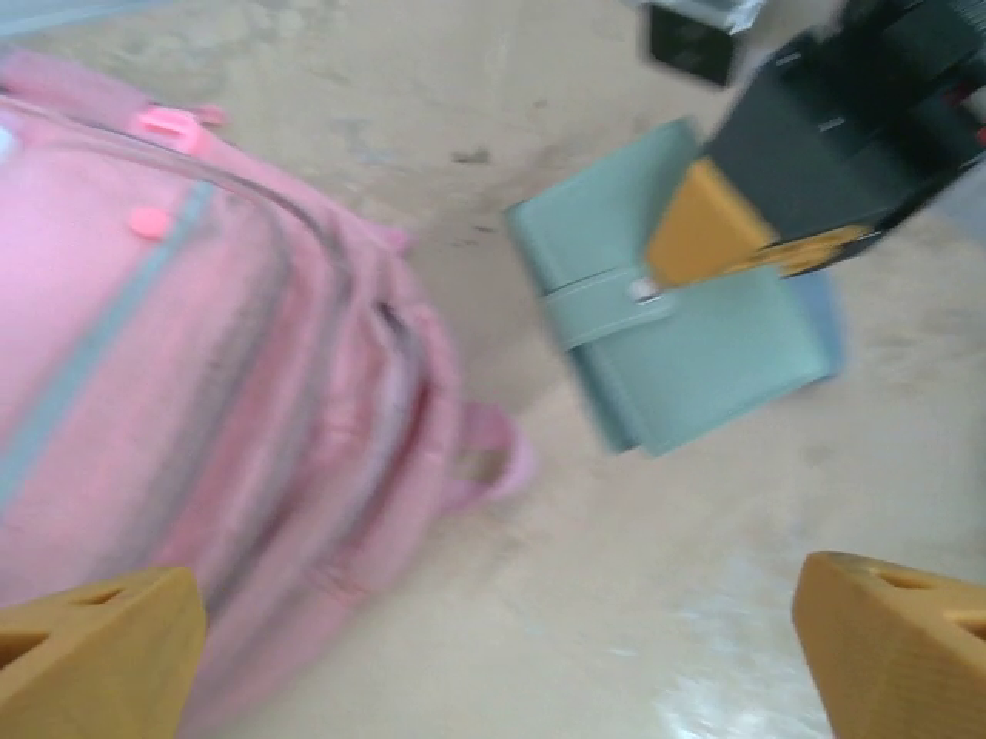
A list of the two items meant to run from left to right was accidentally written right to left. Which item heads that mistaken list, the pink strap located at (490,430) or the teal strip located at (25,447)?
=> the pink strap
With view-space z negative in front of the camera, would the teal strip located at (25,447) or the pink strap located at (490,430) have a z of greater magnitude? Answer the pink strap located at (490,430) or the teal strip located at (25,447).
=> the pink strap
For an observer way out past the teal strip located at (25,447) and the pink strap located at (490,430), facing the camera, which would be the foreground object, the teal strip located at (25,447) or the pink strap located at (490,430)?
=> the pink strap
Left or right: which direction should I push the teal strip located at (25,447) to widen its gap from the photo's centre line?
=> left
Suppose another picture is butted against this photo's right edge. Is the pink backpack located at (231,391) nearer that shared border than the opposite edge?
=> no
